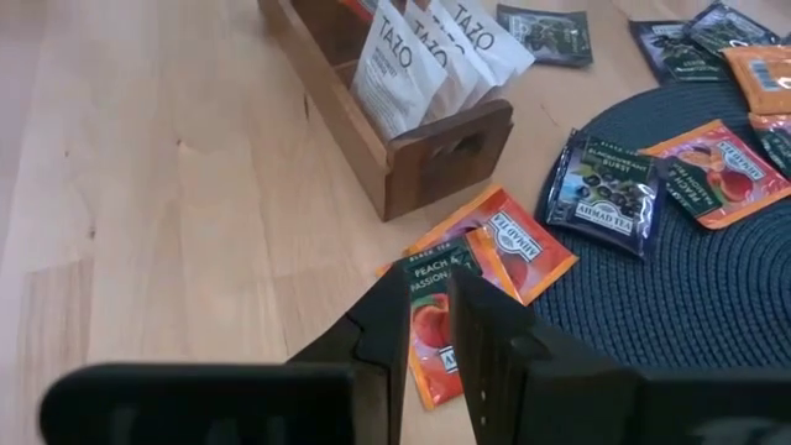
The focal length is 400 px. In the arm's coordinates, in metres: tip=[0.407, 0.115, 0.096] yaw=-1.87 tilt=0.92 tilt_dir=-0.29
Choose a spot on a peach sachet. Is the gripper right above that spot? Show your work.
Peach sachet: pixel (430, 324)
Going straight down, the gripper lands at: (418, 370)
Error right in the picture ≈ 0.007 m
Error up in the picture ≈ 0.022 m
Picture right, in the arm's axes = (cos(yaw), sin(yaw)) = (cos(-1.87), sin(-1.87)) = (-0.295, -0.956)
Picture up, in the arm's axes = (-sin(yaw), cos(yaw)) = (0.956, -0.295)
Move = error right × picture right + error up × picture up = 0.007 × (-0.295, -0.956) + 0.022 × (0.956, -0.295) = (0.019, -0.013) m
Target = tip + move = (0.407, 0.115) + (0.019, -0.013) = (0.426, 0.102) m
Length of the move = √(0.019² + (-0.013)²) = 0.023 m
Lined up (within 0.02 m)? 0.023 ≥ 0.02, so no
